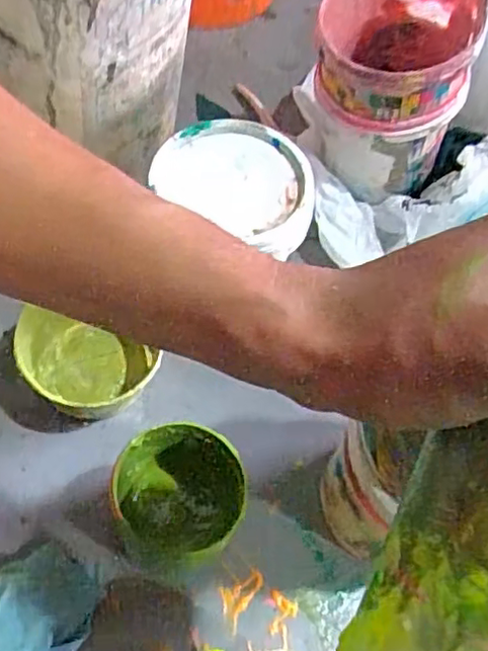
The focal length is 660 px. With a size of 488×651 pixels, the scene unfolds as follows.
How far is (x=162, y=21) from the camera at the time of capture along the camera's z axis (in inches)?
19.14

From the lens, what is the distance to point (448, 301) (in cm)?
18.9

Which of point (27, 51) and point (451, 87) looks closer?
point (27, 51)

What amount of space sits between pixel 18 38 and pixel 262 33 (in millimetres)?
399

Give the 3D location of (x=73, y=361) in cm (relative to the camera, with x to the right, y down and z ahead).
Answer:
(-14.6, 3.1, 54.7)

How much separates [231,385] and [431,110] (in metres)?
0.272

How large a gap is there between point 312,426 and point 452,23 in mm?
348

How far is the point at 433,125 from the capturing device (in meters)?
0.566

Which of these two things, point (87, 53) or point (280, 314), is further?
point (87, 53)

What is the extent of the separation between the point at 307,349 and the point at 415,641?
92mm

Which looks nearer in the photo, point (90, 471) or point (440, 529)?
point (440, 529)

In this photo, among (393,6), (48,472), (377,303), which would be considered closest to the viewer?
(377,303)

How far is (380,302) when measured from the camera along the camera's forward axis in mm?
199

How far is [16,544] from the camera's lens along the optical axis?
47.2 cm

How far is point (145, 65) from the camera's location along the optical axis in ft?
1.656

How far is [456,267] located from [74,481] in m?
0.381

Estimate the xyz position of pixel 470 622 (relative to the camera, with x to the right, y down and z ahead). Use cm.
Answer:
(6.3, 8.4, 18.9)

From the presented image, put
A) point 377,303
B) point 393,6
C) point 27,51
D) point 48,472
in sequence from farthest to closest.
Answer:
point 393,6 → point 48,472 → point 27,51 → point 377,303

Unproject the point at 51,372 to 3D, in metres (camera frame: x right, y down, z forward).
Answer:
(-0.164, 0.040, 0.542)

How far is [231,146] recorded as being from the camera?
1.707 feet

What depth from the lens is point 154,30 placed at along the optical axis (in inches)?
19.09

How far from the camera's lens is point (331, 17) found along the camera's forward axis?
56.8cm

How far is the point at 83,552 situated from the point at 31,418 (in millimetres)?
122
